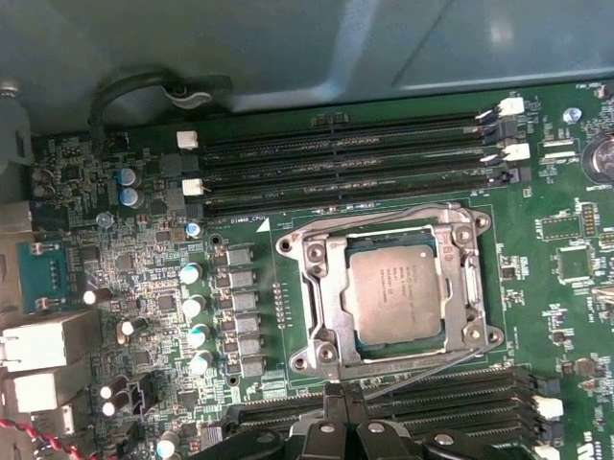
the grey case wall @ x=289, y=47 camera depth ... 0.132 m
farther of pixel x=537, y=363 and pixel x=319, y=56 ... pixel x=537, y=363
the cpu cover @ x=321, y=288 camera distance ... 0.173 m
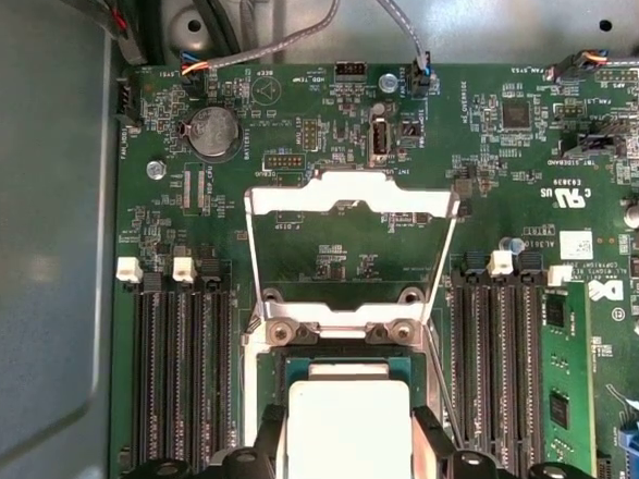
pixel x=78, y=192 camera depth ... 0.153 m
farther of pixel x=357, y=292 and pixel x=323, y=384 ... pixel x=357, y=292
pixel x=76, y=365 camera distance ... 0.151 m
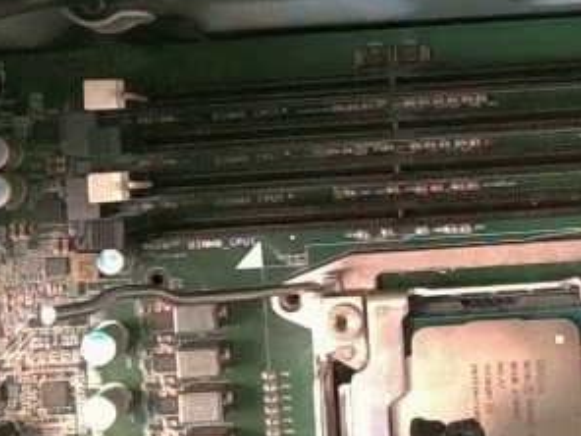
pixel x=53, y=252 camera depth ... 0.198 m
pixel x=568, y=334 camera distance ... 0.172 m
